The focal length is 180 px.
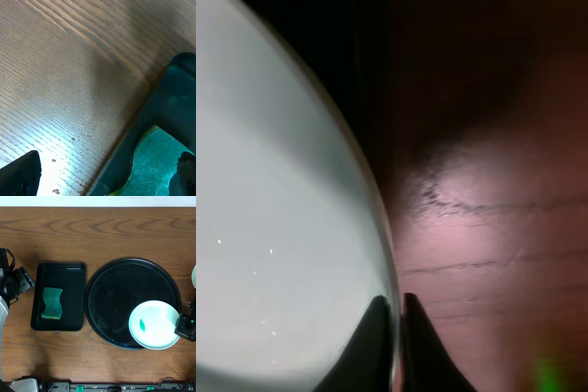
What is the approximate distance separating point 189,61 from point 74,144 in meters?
0.196

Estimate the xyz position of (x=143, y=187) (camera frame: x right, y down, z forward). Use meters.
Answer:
(0.058, 0.113, 0.220)

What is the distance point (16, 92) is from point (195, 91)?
0.250m

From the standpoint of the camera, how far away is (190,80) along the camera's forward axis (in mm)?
249

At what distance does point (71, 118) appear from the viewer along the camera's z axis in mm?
244

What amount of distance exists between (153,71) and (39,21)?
172mm

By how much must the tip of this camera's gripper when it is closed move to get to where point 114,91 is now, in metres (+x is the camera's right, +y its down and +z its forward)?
(0.018, -0.043, 0.152)

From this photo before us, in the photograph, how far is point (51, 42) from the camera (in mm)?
245

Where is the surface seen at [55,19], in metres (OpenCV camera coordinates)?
(-0.058, -0.107, 0.246)

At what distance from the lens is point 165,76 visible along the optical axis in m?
0.247

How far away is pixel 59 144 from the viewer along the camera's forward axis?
9.53 inches

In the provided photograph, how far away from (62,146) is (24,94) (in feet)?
0.281

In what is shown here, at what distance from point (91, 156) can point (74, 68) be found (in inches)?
4.82

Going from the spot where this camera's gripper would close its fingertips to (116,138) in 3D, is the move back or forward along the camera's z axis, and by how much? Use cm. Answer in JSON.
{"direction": "forward", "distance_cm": 15.0}

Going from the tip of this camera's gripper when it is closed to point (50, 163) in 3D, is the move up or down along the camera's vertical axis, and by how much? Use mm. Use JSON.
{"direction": "down", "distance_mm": 54}

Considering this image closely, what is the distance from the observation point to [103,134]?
0.803ft

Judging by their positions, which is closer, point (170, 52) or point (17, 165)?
point (17, 165)

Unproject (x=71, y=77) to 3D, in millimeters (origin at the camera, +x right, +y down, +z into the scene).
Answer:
(-36, -29, 245)

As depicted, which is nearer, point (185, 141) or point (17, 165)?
point (17, 165)

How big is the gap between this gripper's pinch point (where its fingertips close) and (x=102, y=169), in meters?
0.162

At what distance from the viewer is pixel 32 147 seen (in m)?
0.241

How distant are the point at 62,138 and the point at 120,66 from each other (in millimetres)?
126

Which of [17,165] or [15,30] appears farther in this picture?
[15,30]

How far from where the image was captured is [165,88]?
0.248m

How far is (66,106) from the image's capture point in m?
0.244
